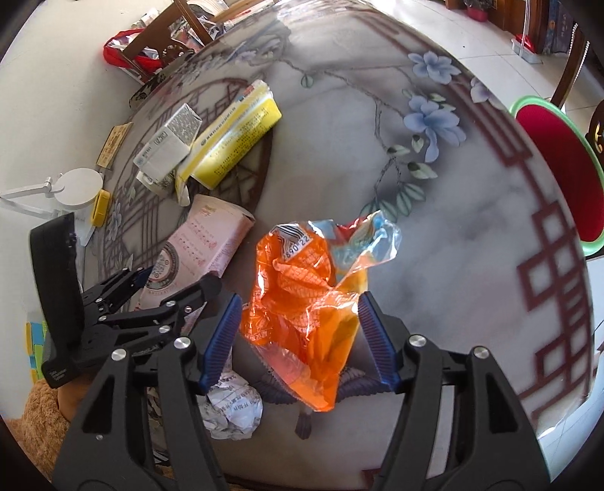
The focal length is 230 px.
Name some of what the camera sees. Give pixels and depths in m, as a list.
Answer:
- table [453, 227]: 0.141 m
- crumpled orange plastic wrapper [302, 302]: 0.117 m
- crumpled paper ball [233, 412]: 0.128 m

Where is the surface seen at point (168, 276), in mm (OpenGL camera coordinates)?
(-109, -33, -169)

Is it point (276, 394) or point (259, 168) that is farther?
point (259, 168)

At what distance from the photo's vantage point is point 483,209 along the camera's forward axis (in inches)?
5.20

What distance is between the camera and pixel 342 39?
234mm

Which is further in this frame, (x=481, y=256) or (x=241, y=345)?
(x=241, y=345)

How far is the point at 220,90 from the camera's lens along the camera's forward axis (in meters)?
0.305

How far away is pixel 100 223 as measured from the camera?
0.386 metres

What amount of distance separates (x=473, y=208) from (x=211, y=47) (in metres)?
0.645

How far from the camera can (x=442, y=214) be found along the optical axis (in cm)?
14.6

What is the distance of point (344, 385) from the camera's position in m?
0.144

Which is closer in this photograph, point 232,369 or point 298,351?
point 298,351

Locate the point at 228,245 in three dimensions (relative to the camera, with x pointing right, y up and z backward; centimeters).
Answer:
(-5.6, -0.7, -17.8)

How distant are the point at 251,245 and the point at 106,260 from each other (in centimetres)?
37.8

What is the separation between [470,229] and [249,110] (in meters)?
0.209

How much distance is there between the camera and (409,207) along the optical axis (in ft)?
0.516

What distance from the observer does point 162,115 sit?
384 mm

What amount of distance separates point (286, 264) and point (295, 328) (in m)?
0.035
